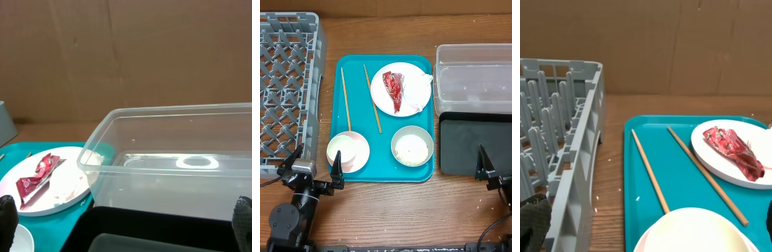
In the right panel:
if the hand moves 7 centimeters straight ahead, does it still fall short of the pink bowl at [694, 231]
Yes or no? yes
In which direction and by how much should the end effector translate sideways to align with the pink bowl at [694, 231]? 3.5 centimeters right
